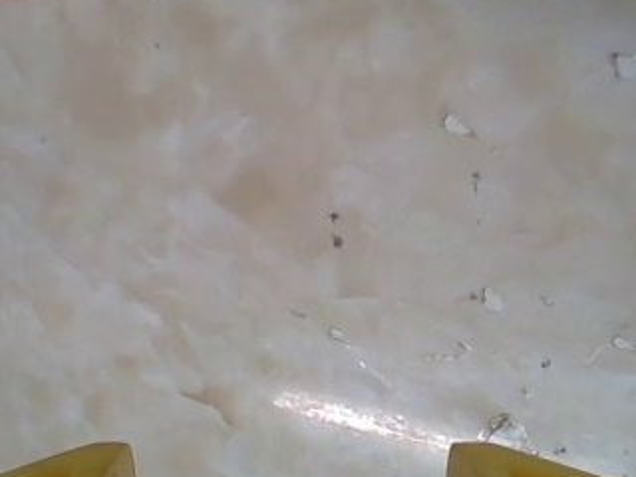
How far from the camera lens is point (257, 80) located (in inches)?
10.65

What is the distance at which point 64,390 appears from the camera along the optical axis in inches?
13.16

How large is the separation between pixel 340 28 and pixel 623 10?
0.086 m

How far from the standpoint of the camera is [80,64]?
12.15 inches

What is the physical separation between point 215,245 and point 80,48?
0.328ft

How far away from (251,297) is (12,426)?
0.148 metres

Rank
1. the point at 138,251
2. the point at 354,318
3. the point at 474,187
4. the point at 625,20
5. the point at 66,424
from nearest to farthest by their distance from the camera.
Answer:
the point at 625,20 < the point at 474,187 < the point at 354,318 < the point at 138,251 < the point at 66,424

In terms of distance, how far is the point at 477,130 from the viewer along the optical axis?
236 millimetres

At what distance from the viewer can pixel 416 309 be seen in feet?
0.831

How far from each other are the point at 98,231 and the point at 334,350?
11.2 centimetres

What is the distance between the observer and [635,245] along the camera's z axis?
0.722 ft

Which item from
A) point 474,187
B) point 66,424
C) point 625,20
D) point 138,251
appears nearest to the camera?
point 625,20

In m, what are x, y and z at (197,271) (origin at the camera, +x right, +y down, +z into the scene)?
(-0.045, 0.012, 0.293)

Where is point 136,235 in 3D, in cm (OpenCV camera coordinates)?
(-7.2, -0.1, 30.5)

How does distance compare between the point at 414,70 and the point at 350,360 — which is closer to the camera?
the point at 414,70

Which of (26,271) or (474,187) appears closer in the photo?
(474,187)

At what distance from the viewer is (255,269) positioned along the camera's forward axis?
28.1 centimetres

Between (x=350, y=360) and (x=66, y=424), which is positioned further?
(x=66, y=424)

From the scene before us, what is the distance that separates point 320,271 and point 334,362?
3.1 centimetres

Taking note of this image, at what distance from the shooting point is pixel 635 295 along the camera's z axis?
22.2 cm

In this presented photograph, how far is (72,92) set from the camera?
0.313 metres

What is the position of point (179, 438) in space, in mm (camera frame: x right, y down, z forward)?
(-54, 77, 307)

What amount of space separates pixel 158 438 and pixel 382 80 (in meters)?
0.167
